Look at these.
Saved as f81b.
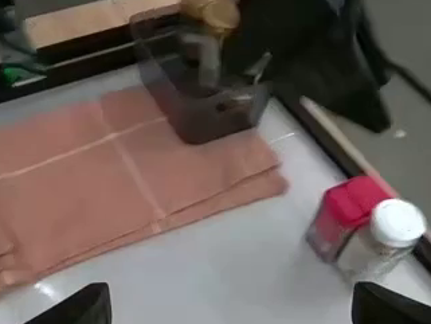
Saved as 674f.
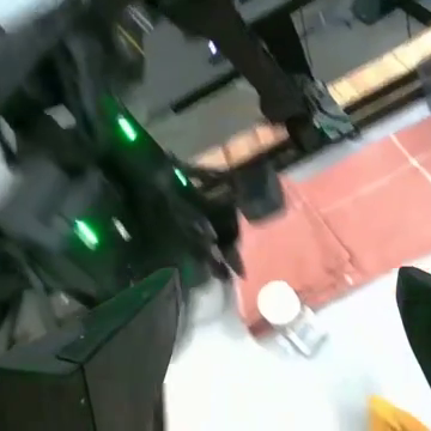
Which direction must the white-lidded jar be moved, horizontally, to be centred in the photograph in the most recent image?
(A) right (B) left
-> B
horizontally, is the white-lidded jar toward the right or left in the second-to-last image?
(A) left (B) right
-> B
